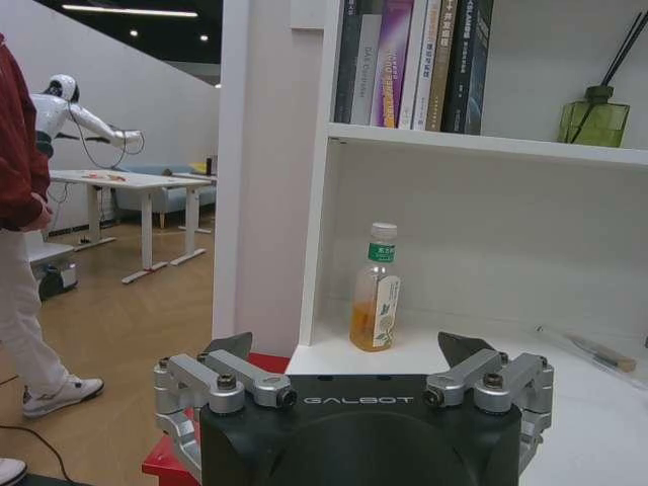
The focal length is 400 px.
### Quick one: is the small juice bottle under 15 centimetres wide? Write 1 for yes and 0 for no.
1

### What's the distance to the small juice bottle from the camera position?
61.4 centimetres

### The small juice bottle: how long?
20.3 centimetres

